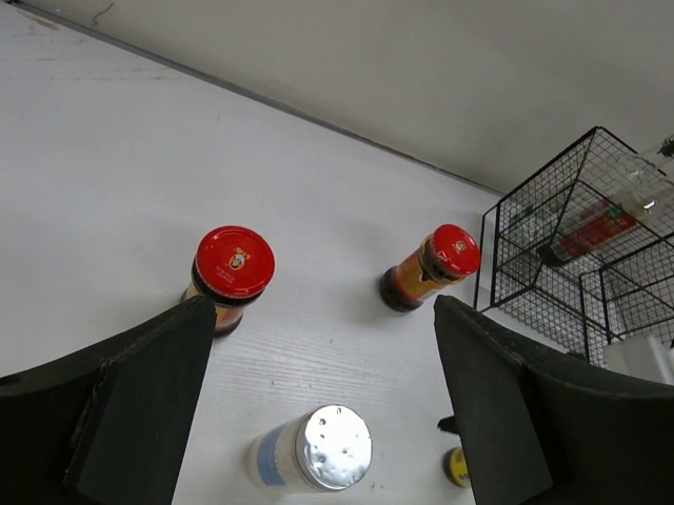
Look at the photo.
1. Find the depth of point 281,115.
It's about 63.8 cm away.
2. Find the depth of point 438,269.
It's about 46.6 cm away.
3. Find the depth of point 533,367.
It's about 8.2 cm away.
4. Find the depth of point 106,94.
It's about 51.5 cm away.
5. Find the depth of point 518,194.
It's about 77.6 cm away.
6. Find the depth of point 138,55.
It's about 56.7 cm away.
